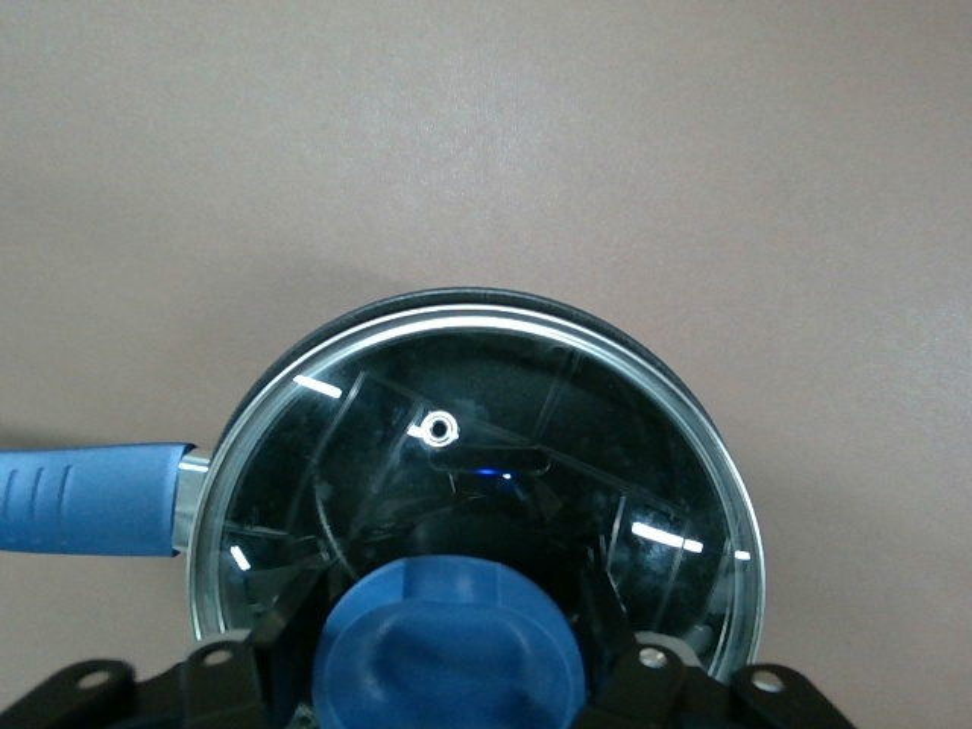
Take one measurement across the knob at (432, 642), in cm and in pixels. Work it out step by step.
Real span: about 5.4 cm
Endpoints: (319, 642), (576, 642)
Apparent span = 576 - 319 = 257 px
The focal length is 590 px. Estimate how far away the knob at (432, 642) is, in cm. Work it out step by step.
Distance = focal length * real span / apparent span = 590 * 5.4 / 257 = 12.4 cm
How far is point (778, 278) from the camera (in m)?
0.241
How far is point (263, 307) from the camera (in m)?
0.250
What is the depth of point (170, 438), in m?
0.260
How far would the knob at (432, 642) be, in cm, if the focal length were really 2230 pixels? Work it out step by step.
Distance = focal length * real span / apparent span = 2230 * 5.4 / 257 = 46.9 cm
